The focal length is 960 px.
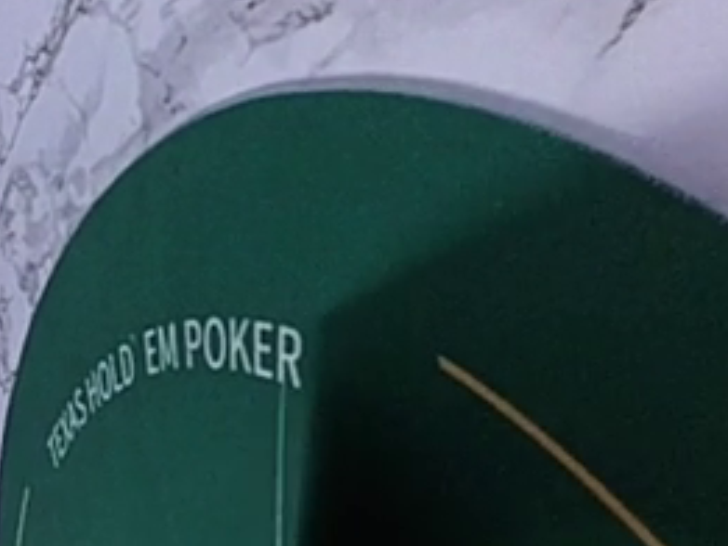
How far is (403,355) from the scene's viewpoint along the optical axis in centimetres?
14.5

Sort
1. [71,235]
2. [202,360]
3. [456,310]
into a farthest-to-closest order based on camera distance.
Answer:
[71,235]
[202,360]
[456,310]

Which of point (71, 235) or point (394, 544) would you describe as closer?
point (394, 544)

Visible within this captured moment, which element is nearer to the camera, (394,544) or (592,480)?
(592,480)

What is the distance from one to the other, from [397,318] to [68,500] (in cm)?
18.0

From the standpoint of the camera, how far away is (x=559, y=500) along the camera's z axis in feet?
0.388

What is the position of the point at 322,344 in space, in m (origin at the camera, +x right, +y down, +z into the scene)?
(-0.007, 0.012, 0.164)

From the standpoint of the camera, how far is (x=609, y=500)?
11.1 cm

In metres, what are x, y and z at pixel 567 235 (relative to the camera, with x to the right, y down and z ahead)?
(0.025, -0.005, 0.118)

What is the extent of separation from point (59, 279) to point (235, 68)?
0.404ft

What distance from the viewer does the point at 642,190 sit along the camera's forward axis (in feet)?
0.355

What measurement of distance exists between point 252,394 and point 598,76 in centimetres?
9.8

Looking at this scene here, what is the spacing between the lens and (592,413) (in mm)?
114

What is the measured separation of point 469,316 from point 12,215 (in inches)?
10.20

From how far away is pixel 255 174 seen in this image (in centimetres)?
18.3

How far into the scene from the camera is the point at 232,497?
0.629 feet

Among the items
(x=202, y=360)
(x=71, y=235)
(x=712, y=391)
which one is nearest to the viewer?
(x=712, y=391)

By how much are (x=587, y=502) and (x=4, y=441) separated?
0.969 ft

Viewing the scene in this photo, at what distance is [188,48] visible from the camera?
214mm

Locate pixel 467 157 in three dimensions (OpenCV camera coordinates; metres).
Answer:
(0.014, -0.016, 0.133)

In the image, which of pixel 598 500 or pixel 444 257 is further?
pixel 444 257

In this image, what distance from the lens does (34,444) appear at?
313 mm

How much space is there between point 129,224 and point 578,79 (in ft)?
0.481
